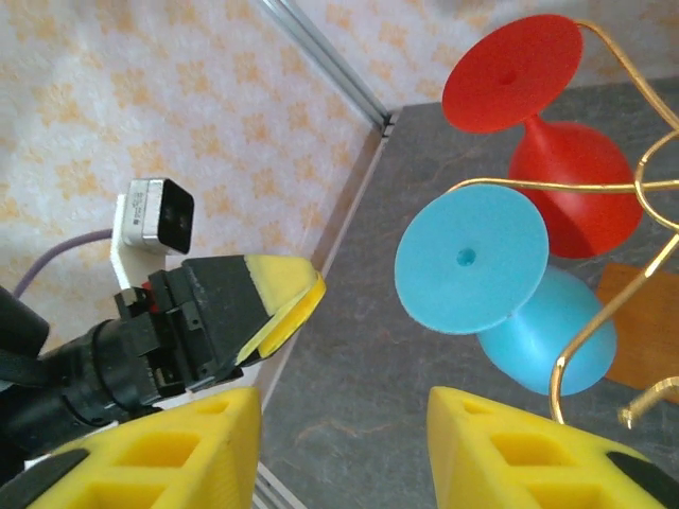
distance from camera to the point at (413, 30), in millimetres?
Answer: 634 mm
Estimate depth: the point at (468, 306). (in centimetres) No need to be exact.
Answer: 18 cm
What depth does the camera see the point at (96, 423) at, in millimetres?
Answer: 232 mm
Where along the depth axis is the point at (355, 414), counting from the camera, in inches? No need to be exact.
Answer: 24 in
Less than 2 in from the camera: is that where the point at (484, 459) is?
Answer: no
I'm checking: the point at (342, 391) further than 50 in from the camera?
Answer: no
